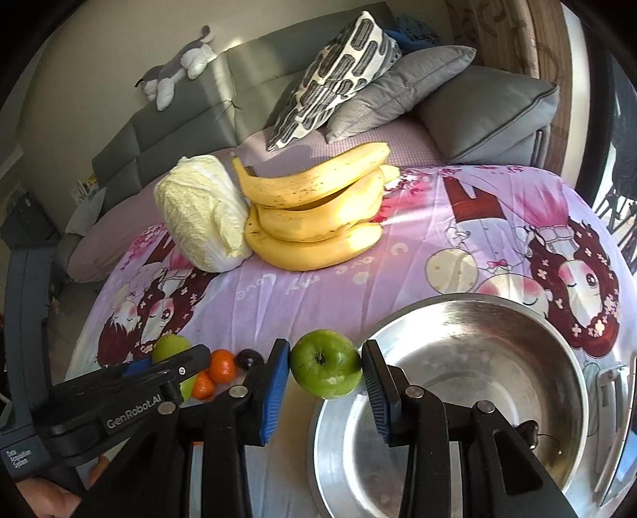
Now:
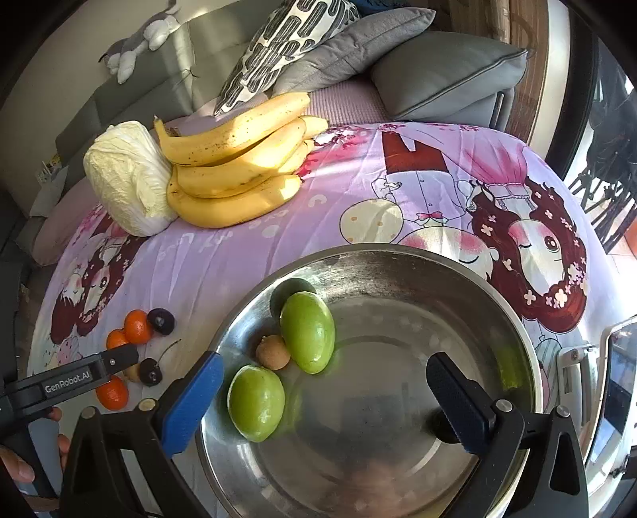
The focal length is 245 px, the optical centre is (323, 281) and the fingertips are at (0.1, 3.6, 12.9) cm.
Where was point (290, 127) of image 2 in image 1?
[371, 176]
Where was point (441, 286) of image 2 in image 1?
[513, 327]
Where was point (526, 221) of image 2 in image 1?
[571, 261]
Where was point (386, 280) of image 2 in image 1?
[471, 324]
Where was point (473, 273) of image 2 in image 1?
[537, 314]
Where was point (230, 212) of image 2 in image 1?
[316, 256]
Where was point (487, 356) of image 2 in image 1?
[548, 382]
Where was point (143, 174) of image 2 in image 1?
[225, 212]
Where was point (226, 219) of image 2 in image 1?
[312, 263]
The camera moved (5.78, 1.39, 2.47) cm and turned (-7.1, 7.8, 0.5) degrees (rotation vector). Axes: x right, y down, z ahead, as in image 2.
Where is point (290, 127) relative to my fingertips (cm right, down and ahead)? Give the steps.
In image 1: (371, 176)
Lens distortion: too large to triangulate
Depth ≈ 23.2 cm
Right of the camera ≈ -3.7 cm
Down from the camera ≈ -17.1 cm
Offset = (right, down, depth) - fingertips = (-3.7, -17.1, 23.2) - (0.1, 3.6, 12.9) = (-3.8, -20.7, 10.3) cm
Would closing now pinch that exact spot? no
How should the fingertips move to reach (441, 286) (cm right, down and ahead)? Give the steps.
In image 1: (513, 327)
Lens distortion: too large to triangulate
Depth ≈ 16.4 cm
Right of the camera ≈ 8.6 cm
Down from the camera ≈ 0.4 cm
Offset = (right, down, depth) - fingertips = (8.6, 0.4, 16.4) - (0.1, 3.6, 12.9) = (8.5, -3.2, 3.5) cm
Would closing now pinch that exact spot? no
